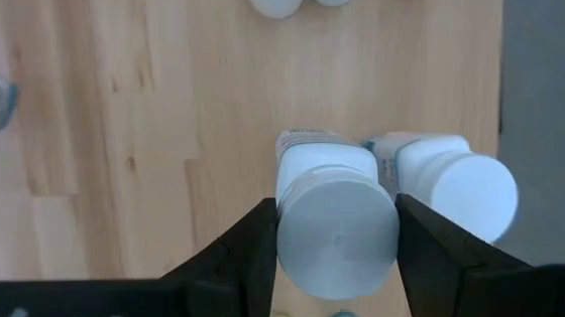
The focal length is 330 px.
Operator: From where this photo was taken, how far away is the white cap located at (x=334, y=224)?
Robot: about 9.2 centimeters
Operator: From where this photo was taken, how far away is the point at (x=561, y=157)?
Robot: about 109.0 centimeters
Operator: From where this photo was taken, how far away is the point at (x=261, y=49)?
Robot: about 19.6 centimeters
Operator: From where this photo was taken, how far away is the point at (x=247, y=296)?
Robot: about 6.4 centimeters
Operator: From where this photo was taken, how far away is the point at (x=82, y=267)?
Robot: about 34.8 centimeters
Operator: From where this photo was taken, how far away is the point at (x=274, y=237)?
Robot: about 9.0 centimeters
